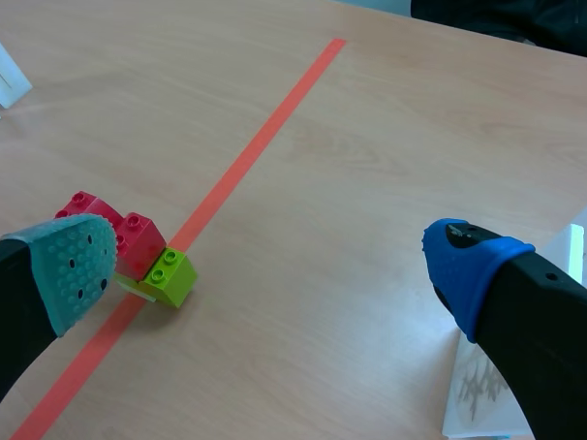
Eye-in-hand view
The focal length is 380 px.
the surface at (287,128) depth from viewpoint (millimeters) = 450
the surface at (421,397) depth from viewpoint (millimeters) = 285
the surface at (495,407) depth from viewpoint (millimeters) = 188
